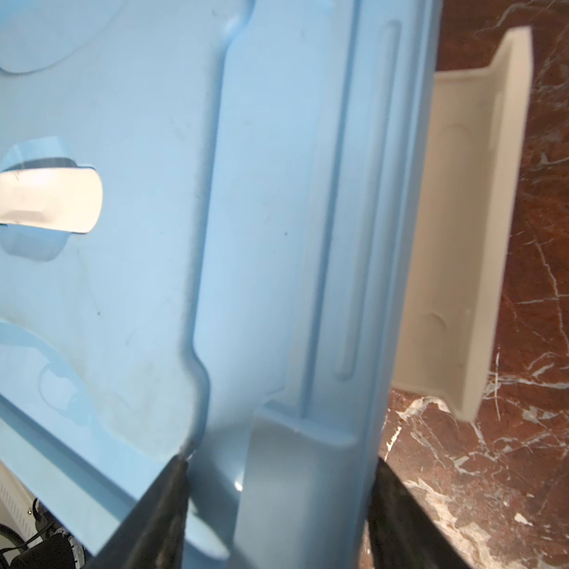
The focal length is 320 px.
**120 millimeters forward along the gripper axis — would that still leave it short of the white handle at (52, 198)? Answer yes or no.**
No.

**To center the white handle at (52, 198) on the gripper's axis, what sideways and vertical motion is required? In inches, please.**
3.8 inches left, 2.2 inches up.

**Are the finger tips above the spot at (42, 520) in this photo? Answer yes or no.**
Yes.

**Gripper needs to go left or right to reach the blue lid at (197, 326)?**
Left.

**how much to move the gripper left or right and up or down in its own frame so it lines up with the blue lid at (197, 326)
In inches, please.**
0.8 inches left, 1.3 inches up.

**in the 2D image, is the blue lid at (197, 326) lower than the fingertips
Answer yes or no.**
No.

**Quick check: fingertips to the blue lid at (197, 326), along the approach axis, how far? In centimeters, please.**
2.0 centimeters.

